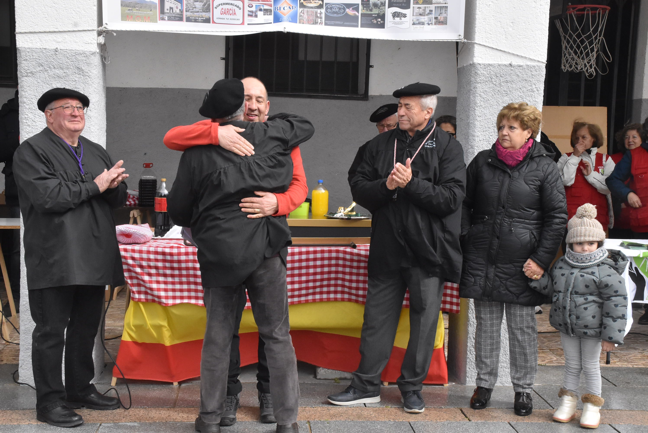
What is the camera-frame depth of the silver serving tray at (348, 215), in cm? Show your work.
Opposite edges: (325, 215), (372, 215)
Physical span across the view ≈ 33.5 cm
Span in the image = 372 − 325 = 47 px
Focal length ≈ 610 px
Depth = focal length × physical span / span in the image = 610 × 33.5 / 47 = 434.8 cm
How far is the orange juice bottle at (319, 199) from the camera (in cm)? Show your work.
Opposite edges: (320, 179), (319, 218)
Physical span across the view ≈ 29.8 cm
Span in the image = √((320 − 319)² + (218 − 179)²) = 39 px
Depth = focal length × physical span / span in the image = 610 × 29.8 / 39 = 466.1 cm
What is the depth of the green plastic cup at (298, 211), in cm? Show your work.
Opposite edges: (289, 214), (308, 214)
Physical span across the view ≈ 14.4 cm
Span in the image = 308 − 289 = 19 px
Depth = focal length × physical span / span in the image = 610 × 14.4 / 19 = 462.3 cm
